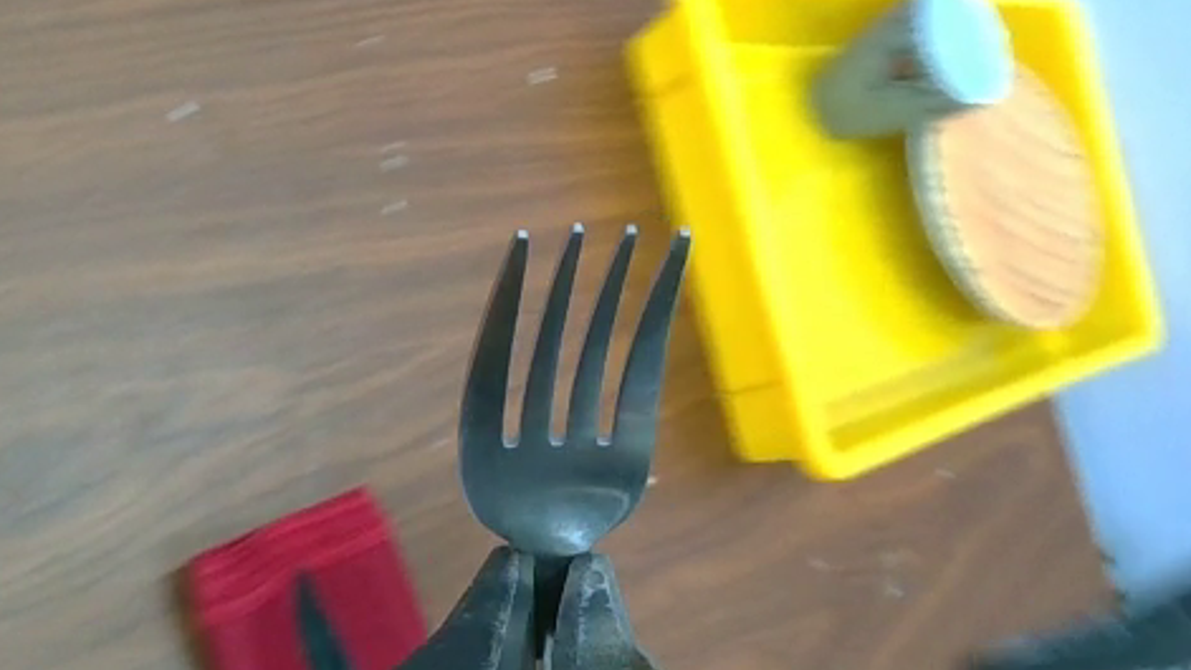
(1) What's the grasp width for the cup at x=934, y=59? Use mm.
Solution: 60 mm
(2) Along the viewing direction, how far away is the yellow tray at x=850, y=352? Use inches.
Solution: 22.1 in
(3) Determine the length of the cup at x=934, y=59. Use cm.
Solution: 10.5 cm
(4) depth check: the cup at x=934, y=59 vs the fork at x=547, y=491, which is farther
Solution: The cup
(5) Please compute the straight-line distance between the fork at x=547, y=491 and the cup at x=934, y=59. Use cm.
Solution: 44.3 cm
